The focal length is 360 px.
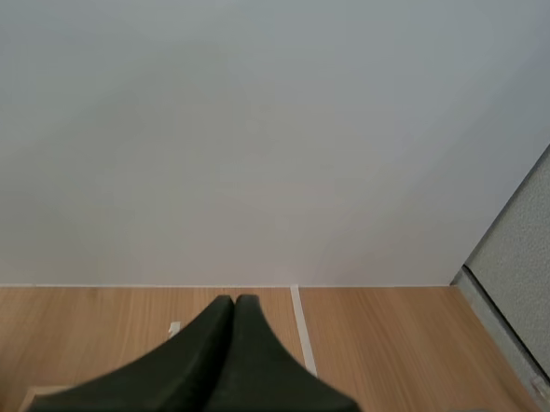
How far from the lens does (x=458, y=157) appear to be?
1.350ft

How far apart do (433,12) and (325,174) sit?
18.1 cm

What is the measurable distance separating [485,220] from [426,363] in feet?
0.679

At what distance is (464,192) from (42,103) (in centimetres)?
46.8

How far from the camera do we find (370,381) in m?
0.423

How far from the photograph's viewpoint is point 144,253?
45.5cm

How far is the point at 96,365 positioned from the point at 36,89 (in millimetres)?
291

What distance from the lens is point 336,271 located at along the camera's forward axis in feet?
1.706

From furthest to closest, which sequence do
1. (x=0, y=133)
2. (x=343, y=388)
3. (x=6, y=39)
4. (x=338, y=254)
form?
(x=338, y=254)
(x=343, y=388)
(x=0, y=133)
(x=6, y=39)

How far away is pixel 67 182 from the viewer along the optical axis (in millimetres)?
376

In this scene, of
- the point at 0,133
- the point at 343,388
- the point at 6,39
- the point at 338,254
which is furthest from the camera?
the point at 338,254

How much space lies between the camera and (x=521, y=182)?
44.7cm

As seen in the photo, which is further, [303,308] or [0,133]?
[303,308]

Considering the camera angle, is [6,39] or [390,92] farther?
[390,92]

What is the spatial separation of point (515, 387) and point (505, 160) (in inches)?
11.12

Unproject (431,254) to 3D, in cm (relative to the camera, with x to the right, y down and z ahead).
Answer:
(22.6, 7.0, 51.8)

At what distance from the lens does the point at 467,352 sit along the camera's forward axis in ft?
1.556

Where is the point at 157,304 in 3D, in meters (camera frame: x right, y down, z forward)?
(-0.155, 0.130, 0.473)

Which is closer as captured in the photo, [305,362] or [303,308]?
[305,362]

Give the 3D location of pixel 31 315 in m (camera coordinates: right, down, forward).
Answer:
(-0.298, 0.134, 0.436)

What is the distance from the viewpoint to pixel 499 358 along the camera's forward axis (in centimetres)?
47.3

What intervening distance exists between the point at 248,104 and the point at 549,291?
0.406 m

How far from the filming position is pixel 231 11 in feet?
0.951
